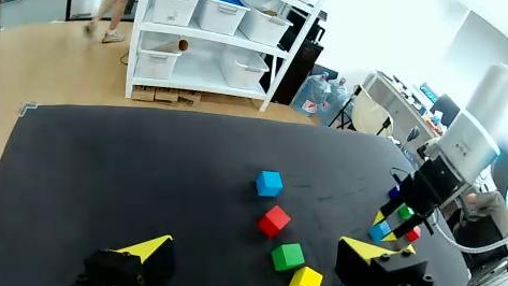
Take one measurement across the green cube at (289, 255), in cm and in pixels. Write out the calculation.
Physical span ≈ 4.0 cm
Endpoints: (272, 260), (302, 253)
Span in pixels = √((302 - 272)² + (260 - 253)²) = 31 px
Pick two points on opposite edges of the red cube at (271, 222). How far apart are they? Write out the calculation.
Physical span ≈ 4.0 cm
Endpoints: (263, 231), (283, 212)
Span in pixels = √((283 - 263)² + (231 - 212)²) = 28 px
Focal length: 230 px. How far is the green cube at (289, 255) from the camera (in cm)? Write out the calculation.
Distance from the camera = focal length × physical span / span in pixels = 230 × 4.0 / 31 = 29.7 cm
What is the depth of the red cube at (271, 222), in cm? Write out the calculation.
Distance from the camera = focal length × physical span / span in pixels = 230 × 4.0 / 28 = 32.9 cm
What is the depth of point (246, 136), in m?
0.450
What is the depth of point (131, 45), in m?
1.130
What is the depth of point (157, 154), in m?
0.330
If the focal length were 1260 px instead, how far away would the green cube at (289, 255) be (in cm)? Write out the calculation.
Distance from the camera = focal length × physical span / span in pixels = 1260 × 4.0 / 31 = 162.6 cm
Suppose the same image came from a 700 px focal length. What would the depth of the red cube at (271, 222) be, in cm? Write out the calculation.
Distance from the camera = focal length × physical span / span in pixels = 700 × 4.0 / 28 = 100.0 cm
